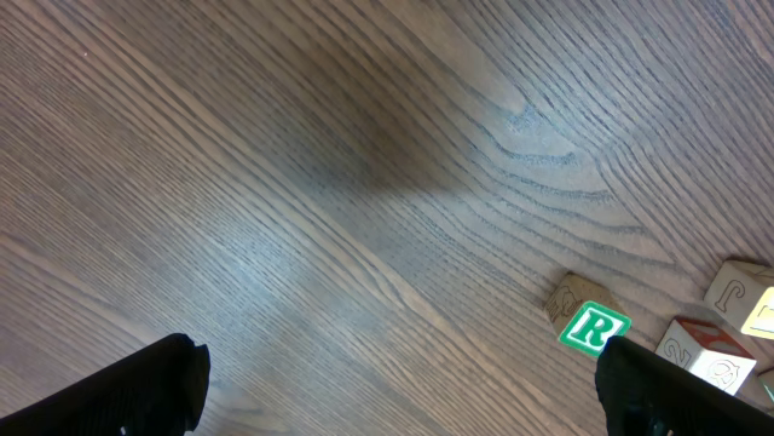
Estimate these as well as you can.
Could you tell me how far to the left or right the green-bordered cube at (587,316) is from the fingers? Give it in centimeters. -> right by 10.9 cm
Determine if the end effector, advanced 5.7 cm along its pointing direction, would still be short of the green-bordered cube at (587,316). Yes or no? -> yes
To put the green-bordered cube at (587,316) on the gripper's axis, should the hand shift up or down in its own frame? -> down
